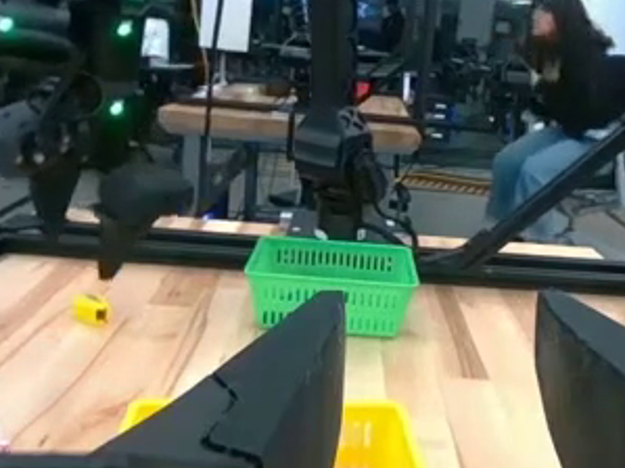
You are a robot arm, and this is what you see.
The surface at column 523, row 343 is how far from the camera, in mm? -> 623
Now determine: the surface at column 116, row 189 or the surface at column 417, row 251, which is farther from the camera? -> surface at column 417, row 251
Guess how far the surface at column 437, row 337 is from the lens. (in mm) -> 624
